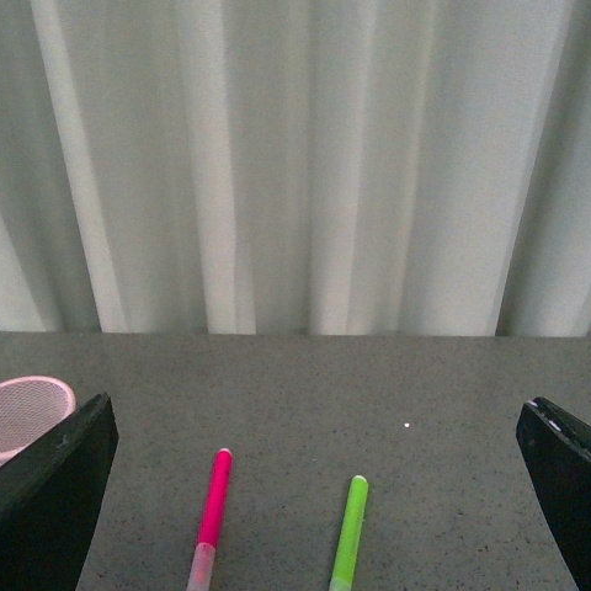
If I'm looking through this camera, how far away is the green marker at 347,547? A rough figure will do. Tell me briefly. Its depth is about 15 in.
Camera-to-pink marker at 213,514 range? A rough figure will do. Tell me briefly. Roughly 16 in from the viewpoint.
